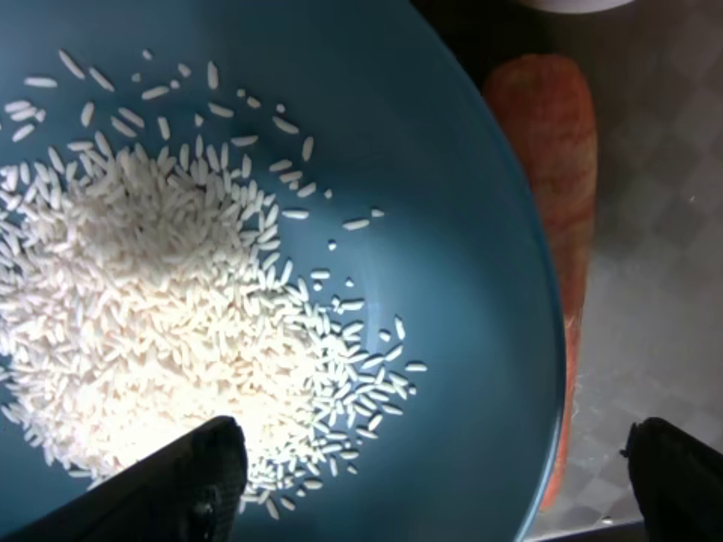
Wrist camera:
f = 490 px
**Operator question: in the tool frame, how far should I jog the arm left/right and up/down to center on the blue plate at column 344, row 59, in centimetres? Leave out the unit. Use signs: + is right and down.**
[-1.9, -6.7]

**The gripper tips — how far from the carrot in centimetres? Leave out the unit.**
7.6

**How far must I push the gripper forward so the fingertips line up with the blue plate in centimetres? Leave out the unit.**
4.5

